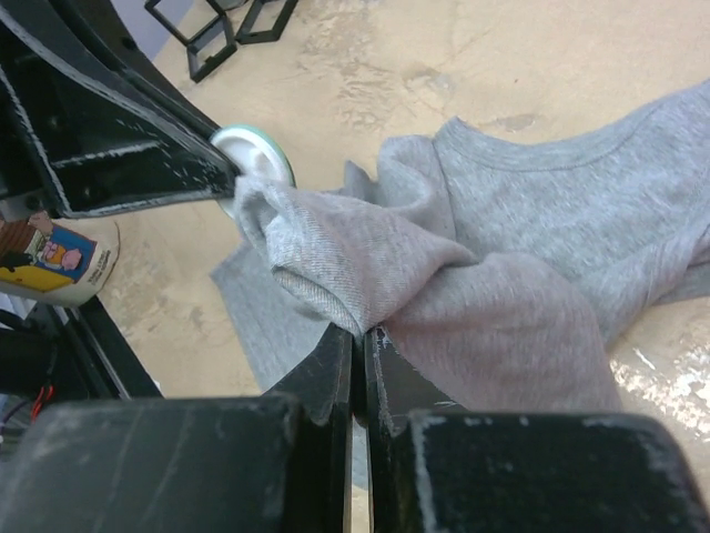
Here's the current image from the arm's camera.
If you stretched a string from the spot at 311,297 straight to the spot at 564,218, how long would it be? -> 7.4 inches.
Would the spot at 434,332 be farther from the viewpoint than the spot at 158,48? Reply YES or NO. -> NO.
Compare the spot at 311,297 with the spot at 161,240: which one is closer to the camera? -> The spot at 311,297.
Find which of the spot at 590,282 and the spot at 564,218 lies farther from the camera. -> The spot at 564,218.
How far away does the spot at 523,310 sit from the point where this was shot? -> 7.2 inches.
dist the spot at 161,240 to the spot at 523,310? -> 15.6 inches.
